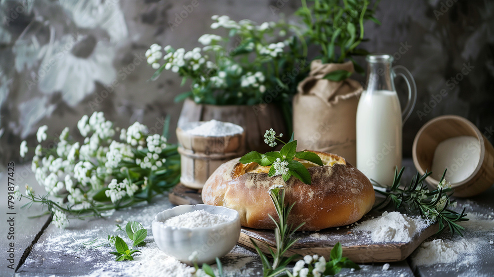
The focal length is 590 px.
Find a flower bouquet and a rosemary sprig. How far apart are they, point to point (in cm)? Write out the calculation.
Flower bouquet: at (100, 169), depth ≈ 99.5 cm
Rosemary sprig: at (424, 201), depth ≈ 86.4 cm
Offset in the image plane ≈ 50.8 cm
Depth offset = 99.5 − 86.4 = 13.1 cm
Straight-line distance = √(offset in the image plane² + depth offset²) = √(50.8² + 13.1²) = 52.5 cm
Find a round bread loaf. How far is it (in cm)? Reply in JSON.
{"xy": [311, 200], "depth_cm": 78.6}
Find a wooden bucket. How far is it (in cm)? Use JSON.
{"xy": [239, 118], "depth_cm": 104.3}
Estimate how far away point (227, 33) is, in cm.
117.0
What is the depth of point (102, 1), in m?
1.150
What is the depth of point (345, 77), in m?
1.013
